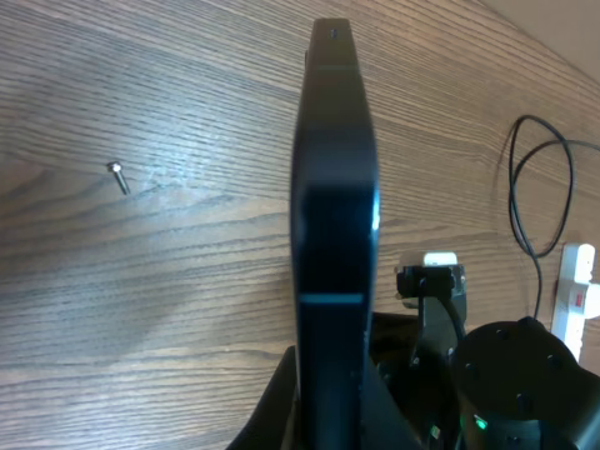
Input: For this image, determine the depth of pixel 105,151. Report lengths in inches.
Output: It's 10.9 inches away.
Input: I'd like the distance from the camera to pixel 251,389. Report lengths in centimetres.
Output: About 34.7 centimetres.
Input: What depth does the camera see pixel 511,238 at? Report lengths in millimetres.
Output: About 515 millimetres from the camera.
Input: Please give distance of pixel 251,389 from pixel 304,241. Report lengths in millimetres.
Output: Looks like 327 millimetres.
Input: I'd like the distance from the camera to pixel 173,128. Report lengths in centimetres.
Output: 29.4 centimetres from the camera.
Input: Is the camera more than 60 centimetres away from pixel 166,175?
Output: no
